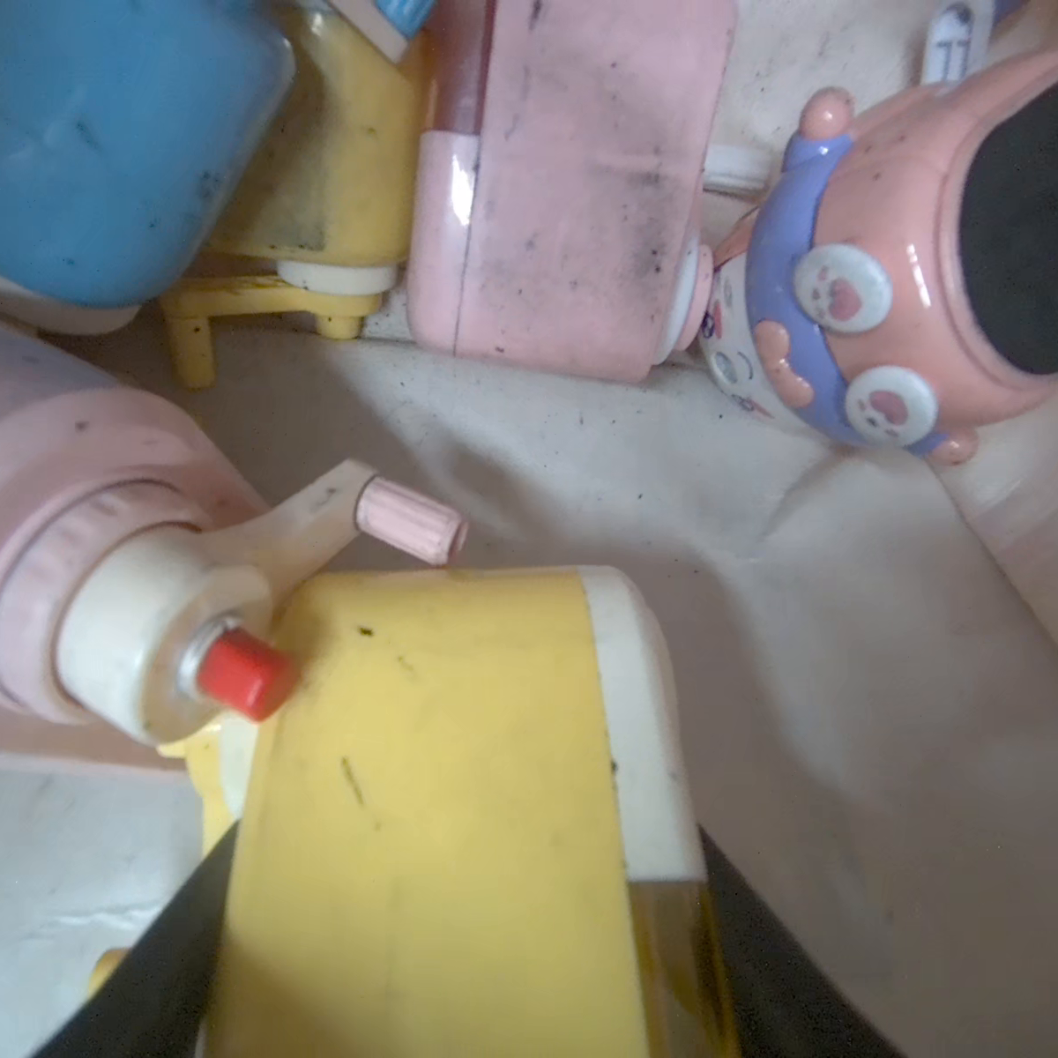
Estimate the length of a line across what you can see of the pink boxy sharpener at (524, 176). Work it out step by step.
Physical size ~ 6.6 cm
Opposite edges: (418, 167), (701, 192)
Size in pixels = sqrt((701 - 418)**2 + (192 - 167)**2) = 284 px
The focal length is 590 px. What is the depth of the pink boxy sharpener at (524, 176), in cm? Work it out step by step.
Distance from the camera = focal length * physical size / size in pixels = 590 * 6.6 / 284 = 13.7 cm
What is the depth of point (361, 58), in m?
0.13
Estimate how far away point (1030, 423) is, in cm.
13.9
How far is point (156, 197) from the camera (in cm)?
10.6
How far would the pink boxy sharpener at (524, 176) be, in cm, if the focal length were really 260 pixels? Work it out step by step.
Distance from the camera = focal length * physical size / size in pixels = 260 * 6.6 / 284 = 6.0 cm
